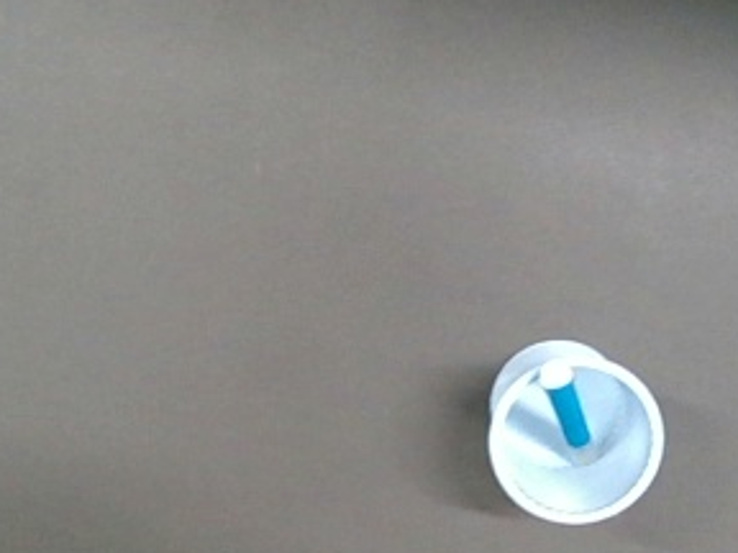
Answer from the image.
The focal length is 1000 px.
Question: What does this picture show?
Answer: A white cup holding a blue stick-like object with a white end sits on a plain grey-brown surface, seen from above.

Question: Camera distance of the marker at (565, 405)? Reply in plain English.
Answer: About 54 cm from the camera.

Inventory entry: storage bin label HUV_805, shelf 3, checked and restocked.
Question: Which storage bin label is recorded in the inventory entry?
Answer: The recorded storage bin label is HUV_805.

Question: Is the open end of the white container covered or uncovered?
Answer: Uncovered

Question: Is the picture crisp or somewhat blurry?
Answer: The picture is somewhat blurry, with soft edges and little fine detail.

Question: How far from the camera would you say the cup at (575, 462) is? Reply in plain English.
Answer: Roughly 57 cm from the viewpoint.

